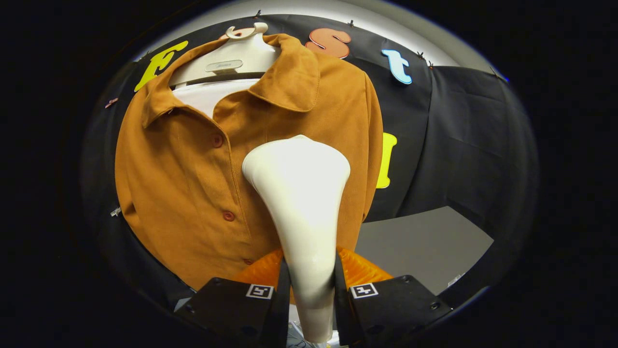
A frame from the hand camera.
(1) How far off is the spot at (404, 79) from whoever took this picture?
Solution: 22.4 inches
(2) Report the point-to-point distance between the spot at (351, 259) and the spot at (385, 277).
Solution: 1.5 inches
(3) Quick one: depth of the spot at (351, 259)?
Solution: 4.3 inches
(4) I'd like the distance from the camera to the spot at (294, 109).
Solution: 5.5 inches
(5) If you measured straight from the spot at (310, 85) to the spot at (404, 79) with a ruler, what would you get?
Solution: 33.0 inches
